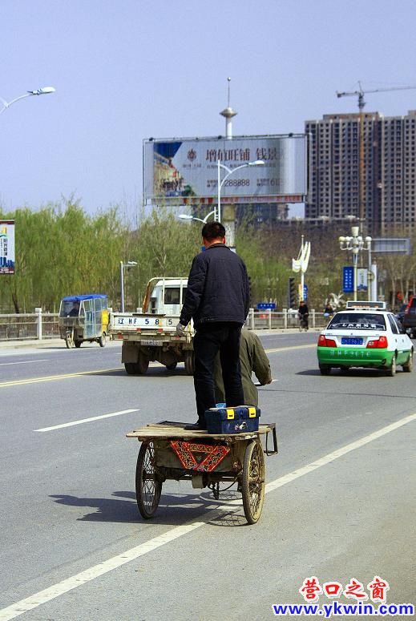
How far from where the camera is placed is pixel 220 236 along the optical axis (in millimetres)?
7855

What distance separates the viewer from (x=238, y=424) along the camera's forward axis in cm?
747

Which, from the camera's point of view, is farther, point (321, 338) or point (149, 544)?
point (321, 338)

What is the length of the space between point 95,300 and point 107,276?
20.1 metres

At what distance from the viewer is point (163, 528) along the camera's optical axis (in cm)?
734

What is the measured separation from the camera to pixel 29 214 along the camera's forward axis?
55.2m

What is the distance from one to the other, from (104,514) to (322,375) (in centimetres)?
1530

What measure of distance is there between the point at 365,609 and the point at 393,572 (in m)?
0.69

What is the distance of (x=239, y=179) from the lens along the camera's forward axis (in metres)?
75.4

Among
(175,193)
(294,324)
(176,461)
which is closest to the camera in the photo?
(176,461)

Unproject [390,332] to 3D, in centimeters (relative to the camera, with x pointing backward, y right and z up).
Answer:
(-2273, 403, -50)

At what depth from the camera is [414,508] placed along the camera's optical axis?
8.09m

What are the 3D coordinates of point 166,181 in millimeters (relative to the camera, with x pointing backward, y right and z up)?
(-76625, -3100, 9599)

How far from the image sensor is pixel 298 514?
7824 millimetres

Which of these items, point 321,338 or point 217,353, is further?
point 321,338

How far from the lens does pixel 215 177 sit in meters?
75.4

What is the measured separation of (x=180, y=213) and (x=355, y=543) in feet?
230

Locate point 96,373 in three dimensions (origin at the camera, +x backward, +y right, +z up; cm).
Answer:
(-2227, -241, -137)

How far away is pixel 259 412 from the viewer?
7766 mm

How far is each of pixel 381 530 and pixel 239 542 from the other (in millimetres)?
1084

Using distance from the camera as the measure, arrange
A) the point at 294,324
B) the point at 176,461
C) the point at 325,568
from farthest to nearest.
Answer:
the point at 294,324 > the point at 176,461 > the point at 325,568

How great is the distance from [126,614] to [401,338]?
19.1 m

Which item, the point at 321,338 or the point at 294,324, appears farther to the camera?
the point at 294,324
